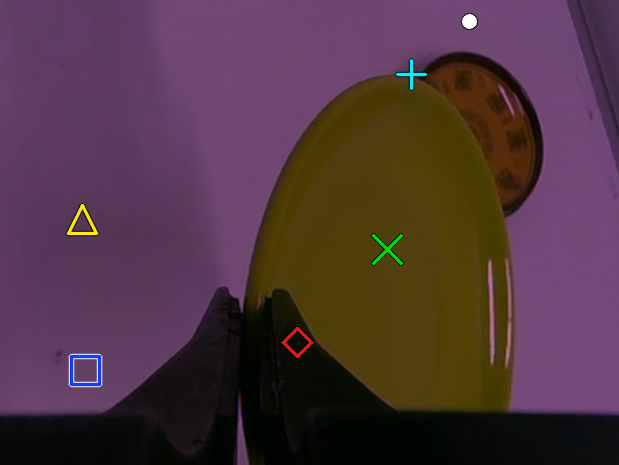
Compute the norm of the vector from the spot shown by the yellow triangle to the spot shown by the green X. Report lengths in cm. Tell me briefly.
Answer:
approx 29.3 centimetres
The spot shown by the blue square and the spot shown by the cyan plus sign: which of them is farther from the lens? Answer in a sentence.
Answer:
That would be the spot shown by the cyan plus sign.
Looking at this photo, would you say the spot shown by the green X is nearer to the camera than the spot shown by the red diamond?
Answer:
no
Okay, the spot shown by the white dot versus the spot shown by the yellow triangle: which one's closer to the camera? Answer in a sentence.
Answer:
That would be the spot shown by the yellow triangle.
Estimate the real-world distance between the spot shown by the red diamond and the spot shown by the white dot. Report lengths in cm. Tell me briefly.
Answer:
About 59.9 centimetres apart.
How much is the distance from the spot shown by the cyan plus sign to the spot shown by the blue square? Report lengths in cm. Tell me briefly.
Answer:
Roughly 37.9 centimetres.
